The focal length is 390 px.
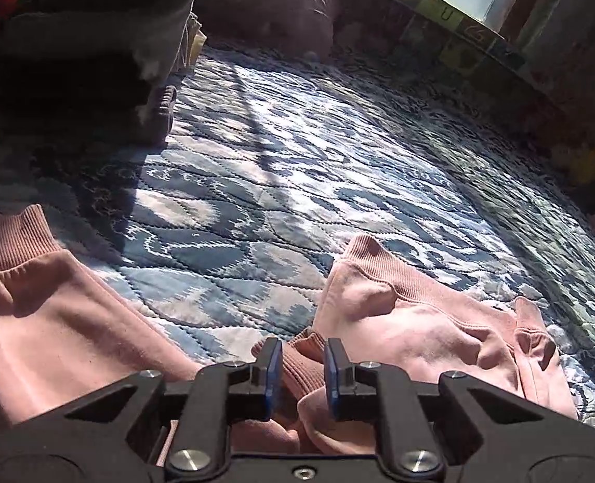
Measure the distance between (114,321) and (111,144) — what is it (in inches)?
8.63

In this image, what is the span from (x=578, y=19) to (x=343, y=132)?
1493 mm

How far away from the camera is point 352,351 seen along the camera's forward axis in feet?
0.805

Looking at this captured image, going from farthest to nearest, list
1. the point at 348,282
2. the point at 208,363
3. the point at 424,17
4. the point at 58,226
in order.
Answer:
the point at 424,17 → the point at 348,282 → the point at 58,226 → the point at 208,363

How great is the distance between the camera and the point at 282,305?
25.9cm

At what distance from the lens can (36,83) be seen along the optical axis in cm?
29.0

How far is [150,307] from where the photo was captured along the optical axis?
215 mm

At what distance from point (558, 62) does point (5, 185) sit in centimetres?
189.7

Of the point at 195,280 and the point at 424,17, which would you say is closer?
the point at 195,280

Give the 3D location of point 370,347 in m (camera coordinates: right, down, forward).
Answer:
(0.050, 0.072, 0.255)

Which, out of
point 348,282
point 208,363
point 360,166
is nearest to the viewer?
point 208,363

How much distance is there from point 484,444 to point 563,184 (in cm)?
169.1

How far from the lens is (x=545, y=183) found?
3.882 ft

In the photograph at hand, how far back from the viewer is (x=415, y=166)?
25.02 inches

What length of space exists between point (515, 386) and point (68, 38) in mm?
521

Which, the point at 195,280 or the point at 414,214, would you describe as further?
the point at 414,214

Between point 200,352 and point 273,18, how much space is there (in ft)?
3.406

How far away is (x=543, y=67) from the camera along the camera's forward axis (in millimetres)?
1333

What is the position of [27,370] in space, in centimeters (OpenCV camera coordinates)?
(-12.7, 5.8, 14.2)

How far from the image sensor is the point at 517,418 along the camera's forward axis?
70mm

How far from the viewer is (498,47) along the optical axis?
134.4cm

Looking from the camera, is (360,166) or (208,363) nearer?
(208,363)

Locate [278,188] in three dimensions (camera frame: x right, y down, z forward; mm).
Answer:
(-18, -52, 378)
